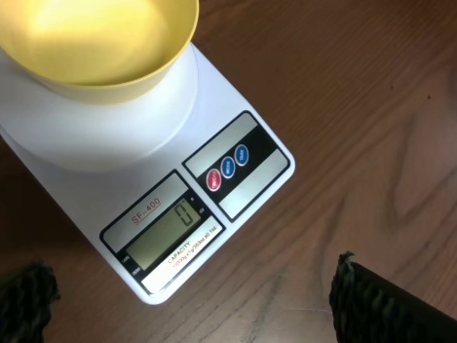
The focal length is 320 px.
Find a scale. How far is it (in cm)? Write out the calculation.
Position in the image: (160, 167)
Endpoints: (51, 195), (206, 60)
Span in pixels = √((206 - 51)² + (195 - 60)²) = 206 px
Actual span ≈ 14.9 cm
Depth = focal length · actual span / span in pixels = 320 · 14.9 / 206 = 23.1 cm
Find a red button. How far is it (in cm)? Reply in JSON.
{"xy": [214, 177], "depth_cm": 22.6}
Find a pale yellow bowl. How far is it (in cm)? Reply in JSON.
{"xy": [97, 42], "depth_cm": 21.3}
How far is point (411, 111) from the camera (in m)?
0.294
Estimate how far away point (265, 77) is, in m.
0.278
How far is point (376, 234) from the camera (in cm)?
25.4
